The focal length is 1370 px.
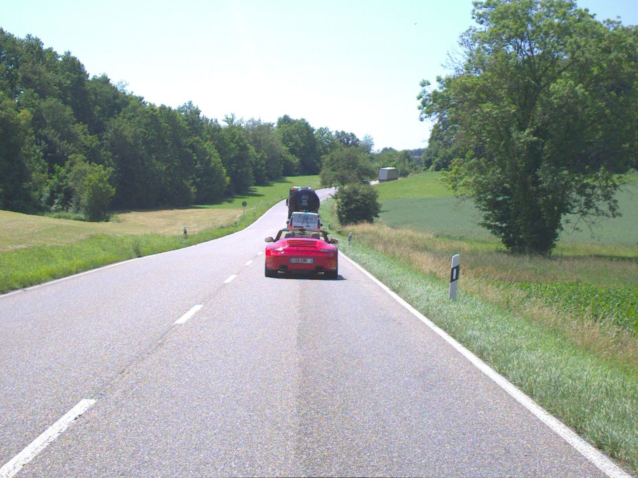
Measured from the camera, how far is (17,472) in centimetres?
813

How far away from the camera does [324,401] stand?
1133cm

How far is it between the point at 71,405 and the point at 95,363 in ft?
10.1

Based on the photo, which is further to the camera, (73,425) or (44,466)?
(73,425)

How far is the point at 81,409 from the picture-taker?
10743 millimetres

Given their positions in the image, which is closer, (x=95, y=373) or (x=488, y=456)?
(x=488, y=456)

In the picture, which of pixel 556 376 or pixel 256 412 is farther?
pixel 556 376

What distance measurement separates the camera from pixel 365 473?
27.1 ft

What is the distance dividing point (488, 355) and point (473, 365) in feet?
3.26

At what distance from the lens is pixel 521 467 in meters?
8.50

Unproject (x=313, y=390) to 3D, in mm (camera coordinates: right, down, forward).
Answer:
(-49, 1331, 12026)

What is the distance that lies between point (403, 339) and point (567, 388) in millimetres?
6040

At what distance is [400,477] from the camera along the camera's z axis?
8.19 meters

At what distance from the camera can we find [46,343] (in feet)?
52.4

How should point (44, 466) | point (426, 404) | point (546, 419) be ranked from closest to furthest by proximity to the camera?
point (44, 466) < point (546, 419) < point (426, 404)

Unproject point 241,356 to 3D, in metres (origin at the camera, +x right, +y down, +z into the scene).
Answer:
(-0.85, 1.28, 14.96)

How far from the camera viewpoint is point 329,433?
971 centimetres

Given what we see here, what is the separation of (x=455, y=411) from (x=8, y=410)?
350cm

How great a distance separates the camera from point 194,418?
1035cm

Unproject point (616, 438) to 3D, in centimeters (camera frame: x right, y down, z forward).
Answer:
(200, 133, 917)

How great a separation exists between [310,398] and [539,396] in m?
2.03

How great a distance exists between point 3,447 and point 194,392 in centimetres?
308

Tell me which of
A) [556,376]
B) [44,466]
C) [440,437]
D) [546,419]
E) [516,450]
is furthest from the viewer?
[556,376]
